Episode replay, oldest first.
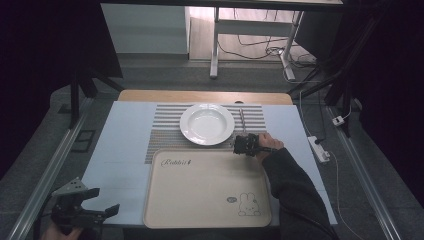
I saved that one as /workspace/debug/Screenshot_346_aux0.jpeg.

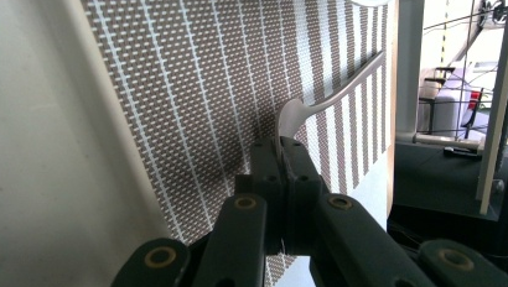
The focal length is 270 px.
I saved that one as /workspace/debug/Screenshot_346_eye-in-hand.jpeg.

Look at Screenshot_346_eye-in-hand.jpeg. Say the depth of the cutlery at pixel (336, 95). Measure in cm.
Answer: Roughly 16.5 cm.
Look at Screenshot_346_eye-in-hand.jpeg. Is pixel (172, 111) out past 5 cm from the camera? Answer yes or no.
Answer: yes
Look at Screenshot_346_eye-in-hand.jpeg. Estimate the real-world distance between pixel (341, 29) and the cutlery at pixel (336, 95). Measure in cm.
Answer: 3.9 cm
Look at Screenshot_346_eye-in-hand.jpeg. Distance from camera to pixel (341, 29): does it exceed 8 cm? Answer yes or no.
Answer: yes
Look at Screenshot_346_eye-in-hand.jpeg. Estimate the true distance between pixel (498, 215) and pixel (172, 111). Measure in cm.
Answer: Somewhere around 272.8 cm.
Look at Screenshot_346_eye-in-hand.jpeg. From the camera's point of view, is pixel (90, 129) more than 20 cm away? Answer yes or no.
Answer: no
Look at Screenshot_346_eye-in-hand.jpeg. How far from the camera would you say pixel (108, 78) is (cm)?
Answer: Roughly 6.7 cm.
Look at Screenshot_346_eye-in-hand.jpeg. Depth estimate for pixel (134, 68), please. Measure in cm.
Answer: Close to 7.6 cm.
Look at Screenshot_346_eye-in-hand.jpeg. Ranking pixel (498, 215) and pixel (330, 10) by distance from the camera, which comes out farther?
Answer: Pixel (498, 215), I'd say.
